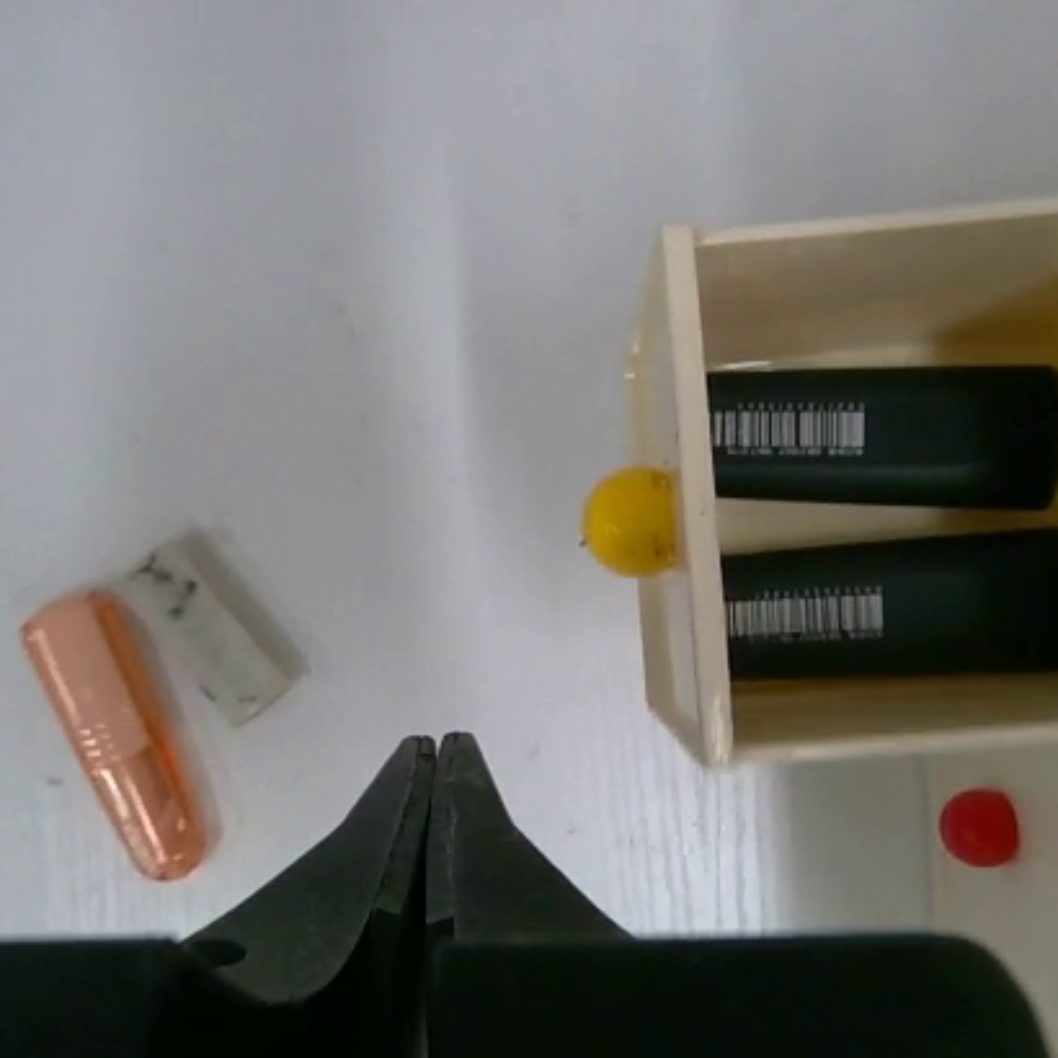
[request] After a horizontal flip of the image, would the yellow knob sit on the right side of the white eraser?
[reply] no
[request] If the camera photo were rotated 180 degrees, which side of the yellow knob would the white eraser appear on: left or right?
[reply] right
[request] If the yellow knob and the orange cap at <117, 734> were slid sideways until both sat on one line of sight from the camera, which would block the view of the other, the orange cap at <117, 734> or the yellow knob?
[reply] the yellow knob
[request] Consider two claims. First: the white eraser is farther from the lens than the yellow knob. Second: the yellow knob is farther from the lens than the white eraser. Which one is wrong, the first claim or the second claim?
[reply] the second claim
